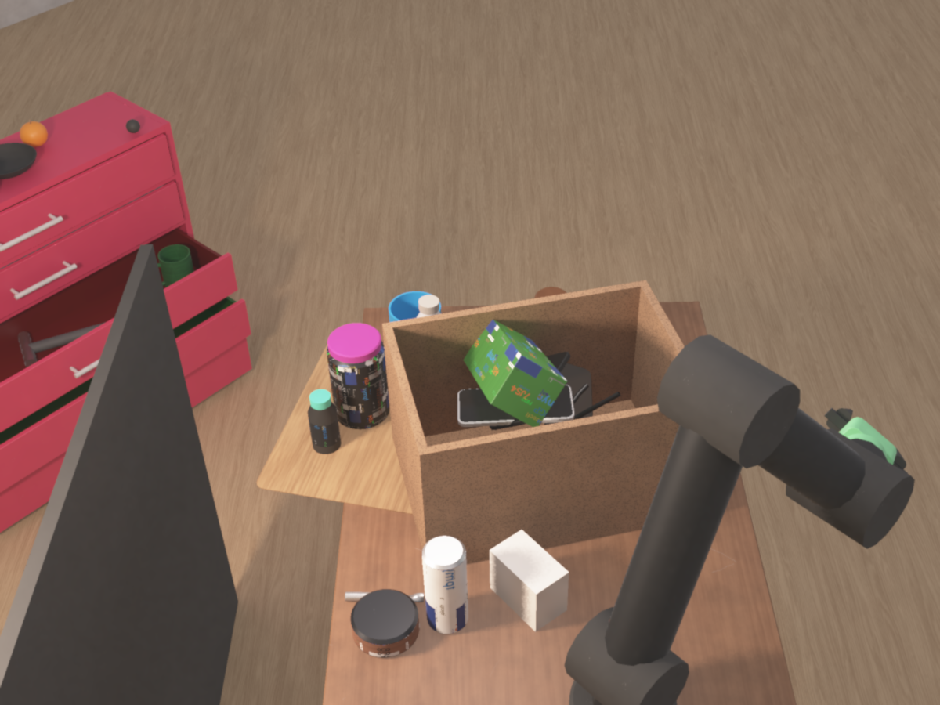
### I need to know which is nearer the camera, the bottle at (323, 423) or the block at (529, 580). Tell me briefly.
Closer: the block

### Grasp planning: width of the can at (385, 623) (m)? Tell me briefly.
Looks like 0.08 m.

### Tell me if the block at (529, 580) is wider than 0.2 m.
no

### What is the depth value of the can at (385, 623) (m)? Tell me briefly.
Around 1.48 m.

